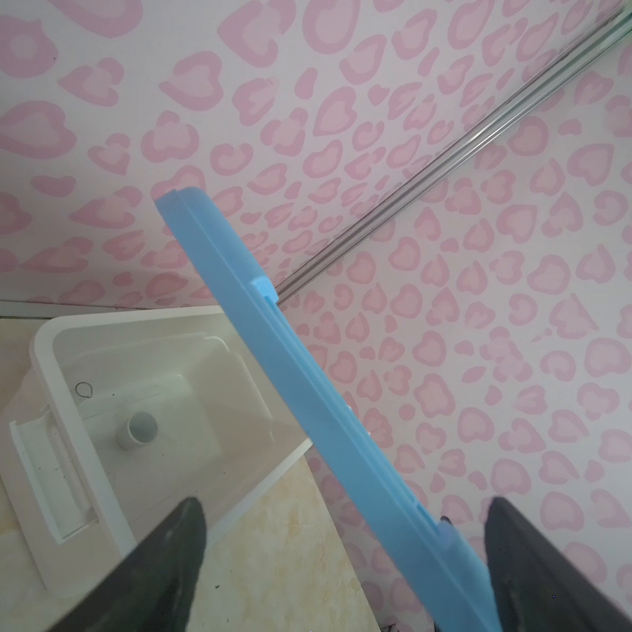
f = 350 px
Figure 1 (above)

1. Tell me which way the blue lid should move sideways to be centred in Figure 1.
left
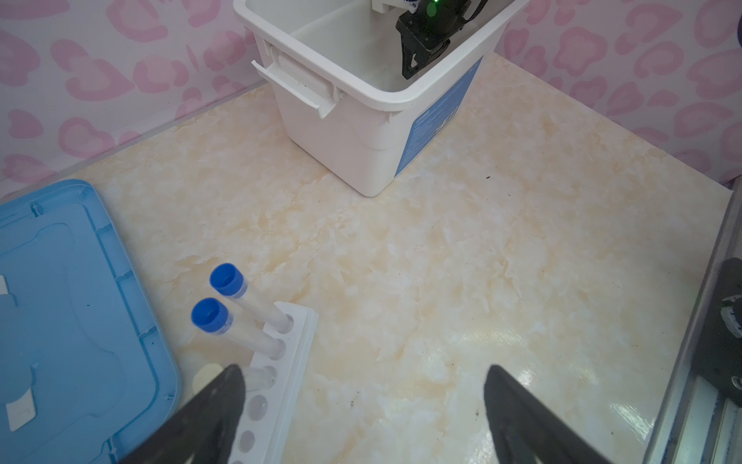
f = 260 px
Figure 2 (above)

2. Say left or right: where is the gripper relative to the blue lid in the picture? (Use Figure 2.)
right
